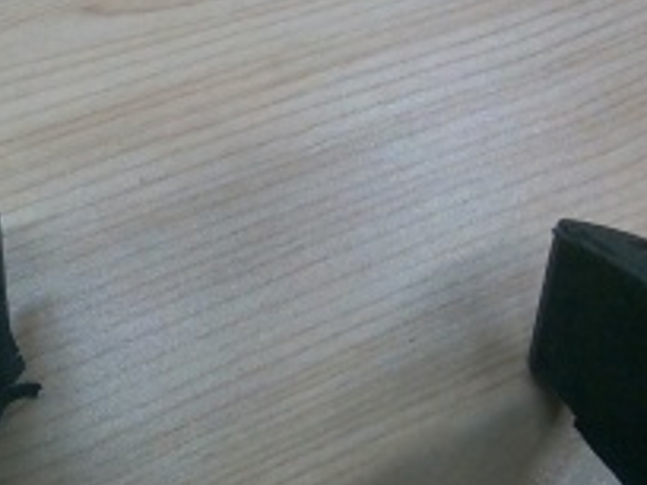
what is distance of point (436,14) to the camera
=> ~5.9 in
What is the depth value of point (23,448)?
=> ~4.0 in
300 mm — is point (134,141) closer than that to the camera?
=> yep
